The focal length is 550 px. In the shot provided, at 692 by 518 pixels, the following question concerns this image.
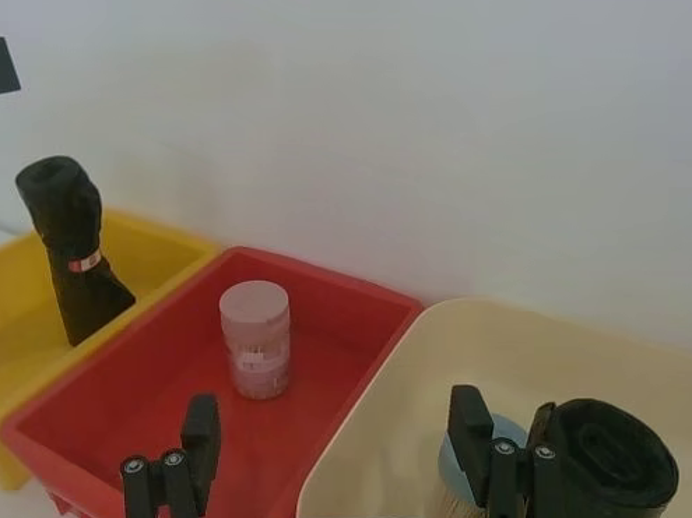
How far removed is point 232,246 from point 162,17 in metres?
0.194

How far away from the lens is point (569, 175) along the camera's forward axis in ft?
1.154

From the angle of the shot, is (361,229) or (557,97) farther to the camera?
(361,229)

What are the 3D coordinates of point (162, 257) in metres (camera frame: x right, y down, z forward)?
(-0.167, -0.001, 0.494)

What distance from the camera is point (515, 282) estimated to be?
40.4 centimetres

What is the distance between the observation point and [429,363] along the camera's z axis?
412 mm

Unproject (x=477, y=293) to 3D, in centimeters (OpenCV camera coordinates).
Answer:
(9.8, 2.7, 42.0)

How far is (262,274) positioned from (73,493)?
0.233m

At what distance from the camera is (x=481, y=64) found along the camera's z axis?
1.118ft

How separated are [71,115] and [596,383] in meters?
0.498

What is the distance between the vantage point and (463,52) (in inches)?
13.45

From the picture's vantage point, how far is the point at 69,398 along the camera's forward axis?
13.15 inches

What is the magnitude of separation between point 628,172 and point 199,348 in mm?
333

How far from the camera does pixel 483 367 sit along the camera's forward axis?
1.398 ft

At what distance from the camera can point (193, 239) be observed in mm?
485

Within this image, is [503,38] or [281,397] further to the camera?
[281,397]

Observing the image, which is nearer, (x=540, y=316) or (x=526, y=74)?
(x=526, y=74)

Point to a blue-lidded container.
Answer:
(456, 472)
